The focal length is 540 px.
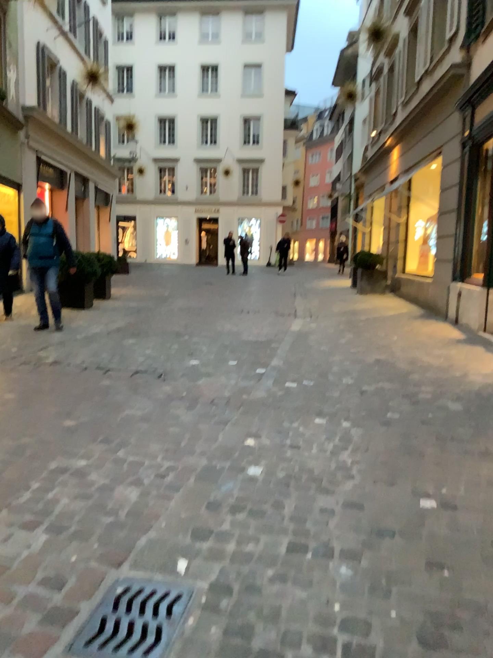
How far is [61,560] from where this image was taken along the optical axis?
2.19 m

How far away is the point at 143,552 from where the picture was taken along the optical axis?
2264 mm

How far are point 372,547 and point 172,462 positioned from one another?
1.30 meters

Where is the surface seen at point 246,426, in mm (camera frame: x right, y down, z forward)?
(7, 741, 3848)

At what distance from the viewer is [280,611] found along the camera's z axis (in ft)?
6.30

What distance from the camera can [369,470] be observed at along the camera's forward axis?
317 cm

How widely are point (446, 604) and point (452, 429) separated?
2108 mm

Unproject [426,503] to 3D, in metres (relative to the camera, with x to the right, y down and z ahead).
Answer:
(0.91, 0.92, 2.74)

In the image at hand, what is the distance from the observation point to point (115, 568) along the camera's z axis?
214cm

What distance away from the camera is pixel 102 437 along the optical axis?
11.7 ft

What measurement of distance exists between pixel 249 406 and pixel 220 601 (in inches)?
93.7

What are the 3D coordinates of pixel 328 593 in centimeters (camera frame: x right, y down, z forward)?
(31, 101, 203)

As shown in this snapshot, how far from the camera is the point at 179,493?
2.81 m

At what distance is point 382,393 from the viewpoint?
15.6 feet

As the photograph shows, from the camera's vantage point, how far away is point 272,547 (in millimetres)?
2336

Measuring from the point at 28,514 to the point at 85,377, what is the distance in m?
2.48
